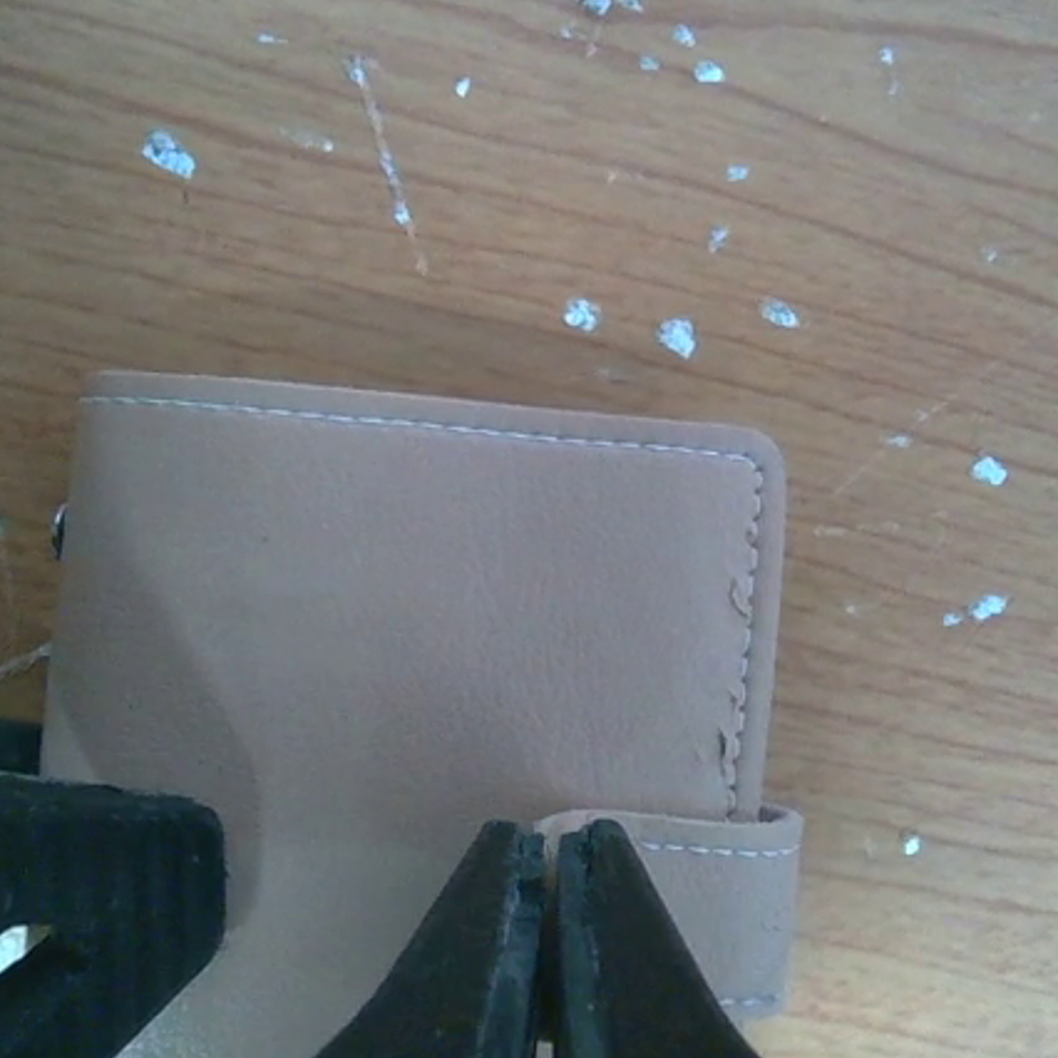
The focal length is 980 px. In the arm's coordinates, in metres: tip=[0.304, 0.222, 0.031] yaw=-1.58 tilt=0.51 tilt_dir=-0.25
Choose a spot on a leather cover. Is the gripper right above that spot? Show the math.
Leather cover: at (366, 622)
Where the gripper would land: (536, 799)
Error right in the image ≈ -0.019 m
Error up in the image ≈ 0.024 m
Image right, in the arm's axes = (cos(yaw), sin(yaw)) = (cos(-1.58), sin(-1.58)) = (-0.009, -1.000)
Image up, in the arm's axes = (-sin(yaw), cos(yaw)) = (1.000, -0.009)
Move = error right × image right + error up × image up = -0.019 × (-0.009, -1.000) + 0.024 × (1.000, -0.009) = (0.024, 0.019) m
Target = tip + move = (0.304, 0.222) + (0.024, 0.019) = (0.328, 0.241) m
Length of the move = √(0.024² + 0.019²) = 0.031 m
Lined up (within 0.02 m)? 0.031 ≥ 0.02, so no
